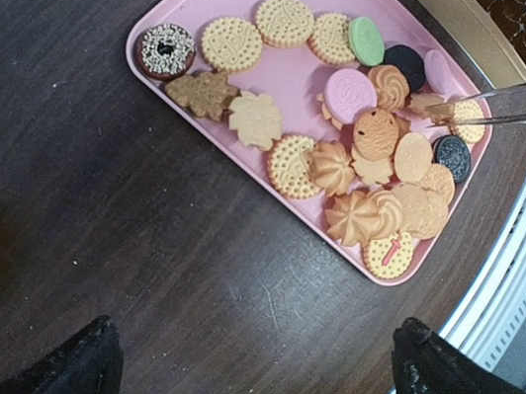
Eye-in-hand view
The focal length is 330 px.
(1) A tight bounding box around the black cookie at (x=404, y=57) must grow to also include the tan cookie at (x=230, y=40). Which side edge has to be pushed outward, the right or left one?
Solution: left
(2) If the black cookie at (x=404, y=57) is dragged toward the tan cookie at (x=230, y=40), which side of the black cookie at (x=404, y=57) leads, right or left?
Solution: left
